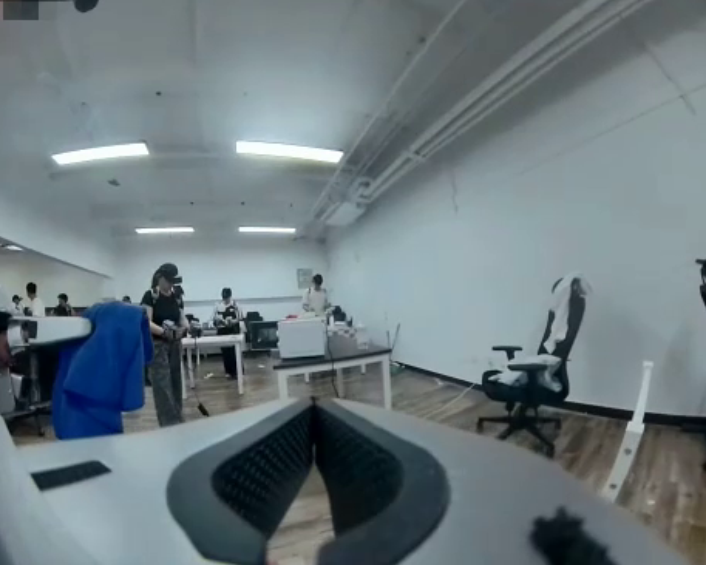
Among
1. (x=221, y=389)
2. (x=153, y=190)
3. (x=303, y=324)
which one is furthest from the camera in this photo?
(x=153, y=190)

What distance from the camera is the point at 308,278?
6.24 m

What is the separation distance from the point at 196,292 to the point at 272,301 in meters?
1.96

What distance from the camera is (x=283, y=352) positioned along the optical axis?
1.45m

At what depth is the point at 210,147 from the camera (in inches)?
115.11

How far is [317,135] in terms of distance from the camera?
3189 millimetres

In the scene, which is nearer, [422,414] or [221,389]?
[422,414]

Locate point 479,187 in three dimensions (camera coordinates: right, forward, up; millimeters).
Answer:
(1451, 2429, 1062)

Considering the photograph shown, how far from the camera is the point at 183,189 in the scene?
11.956 feet

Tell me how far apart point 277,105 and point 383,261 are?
118.35 inches

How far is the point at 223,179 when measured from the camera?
3.70 metres

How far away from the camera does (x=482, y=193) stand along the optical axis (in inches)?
94.43

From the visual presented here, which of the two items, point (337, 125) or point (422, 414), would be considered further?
point (337, 125)

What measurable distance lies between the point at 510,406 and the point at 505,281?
4.139ft

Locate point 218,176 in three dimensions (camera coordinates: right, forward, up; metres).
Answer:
(-2.387, 3.584, 1.950)

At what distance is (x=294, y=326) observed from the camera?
1.49 metres

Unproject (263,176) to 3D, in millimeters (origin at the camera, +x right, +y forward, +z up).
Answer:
(-1606, 3865, 1967)

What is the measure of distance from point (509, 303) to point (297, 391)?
108.39 inches

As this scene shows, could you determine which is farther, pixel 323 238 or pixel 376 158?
pixel 323 238

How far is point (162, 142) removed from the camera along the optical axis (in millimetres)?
2501

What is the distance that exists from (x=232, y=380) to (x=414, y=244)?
11.804ft

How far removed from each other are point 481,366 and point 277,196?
15.377 feet

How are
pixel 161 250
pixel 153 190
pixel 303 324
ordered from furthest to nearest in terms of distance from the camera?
1. pixel 161 250
2. pixel 153 190
3. pixel 303 324
